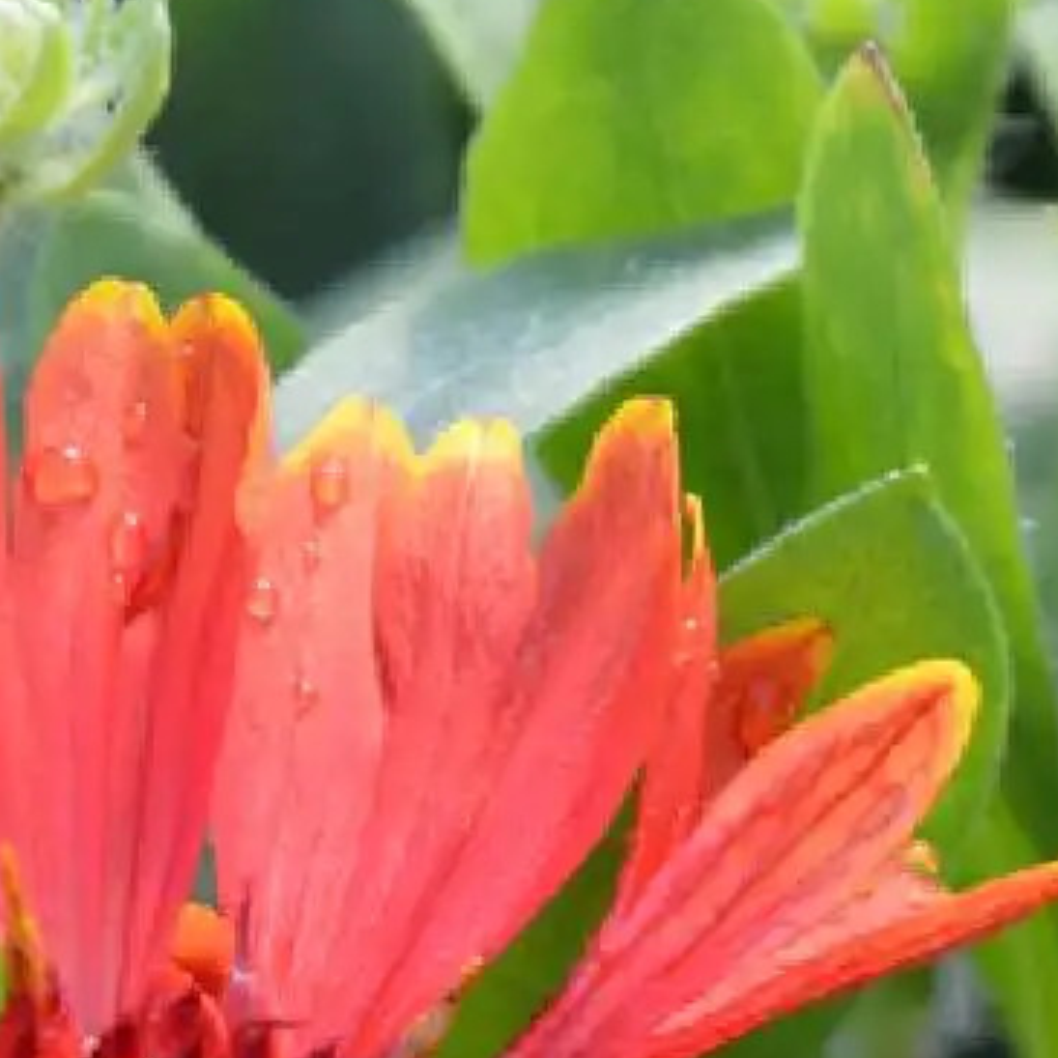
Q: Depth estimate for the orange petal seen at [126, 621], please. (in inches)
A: approximately 7.4 inches
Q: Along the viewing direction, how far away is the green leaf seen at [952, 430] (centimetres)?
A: approximately 19.9 centimetres
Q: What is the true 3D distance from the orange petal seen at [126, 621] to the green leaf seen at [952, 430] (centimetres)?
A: approximately 3.1 centimetres
